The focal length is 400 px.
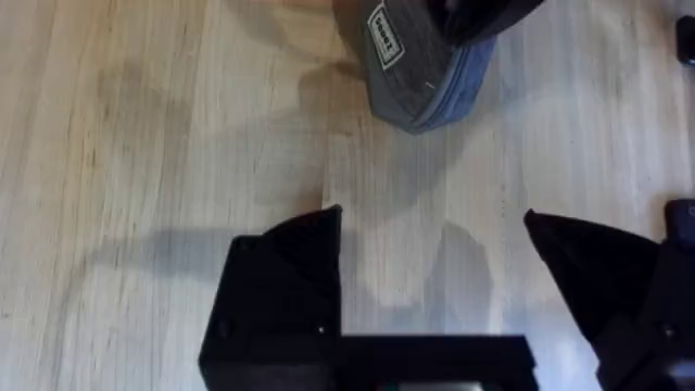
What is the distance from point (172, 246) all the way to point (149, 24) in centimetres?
15.3

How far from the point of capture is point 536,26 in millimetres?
336

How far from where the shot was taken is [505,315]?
28.8 centimetres

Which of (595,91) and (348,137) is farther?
(595,91)

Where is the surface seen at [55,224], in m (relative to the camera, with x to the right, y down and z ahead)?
(-0.176, 0.015, 0.242)

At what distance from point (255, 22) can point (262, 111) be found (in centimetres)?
6.8

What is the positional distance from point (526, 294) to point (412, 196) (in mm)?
113

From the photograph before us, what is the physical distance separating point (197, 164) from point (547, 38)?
0.994 ft

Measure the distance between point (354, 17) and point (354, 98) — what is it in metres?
0.065

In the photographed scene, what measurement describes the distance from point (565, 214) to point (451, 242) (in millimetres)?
101

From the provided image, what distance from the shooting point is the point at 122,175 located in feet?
0.831

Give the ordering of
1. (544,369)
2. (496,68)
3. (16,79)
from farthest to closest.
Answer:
1. (496,68)
2. (544,369)
3. (16,79)

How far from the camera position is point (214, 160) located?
0.872ft

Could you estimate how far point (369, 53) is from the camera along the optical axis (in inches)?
11.17

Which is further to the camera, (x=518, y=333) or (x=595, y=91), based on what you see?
(x=595, y=91)

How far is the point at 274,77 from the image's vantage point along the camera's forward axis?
0.283m

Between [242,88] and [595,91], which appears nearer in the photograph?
[242,88]

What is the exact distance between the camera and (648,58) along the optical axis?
1.165ft

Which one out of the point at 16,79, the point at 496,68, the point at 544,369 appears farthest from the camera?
the point at 496,68

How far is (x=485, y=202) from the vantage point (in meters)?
0.300

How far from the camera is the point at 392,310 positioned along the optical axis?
0.893ft

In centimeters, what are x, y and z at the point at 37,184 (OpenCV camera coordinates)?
(-18.9, -1.0, 24.3)

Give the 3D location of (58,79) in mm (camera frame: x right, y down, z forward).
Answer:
(-185, -77, 255)
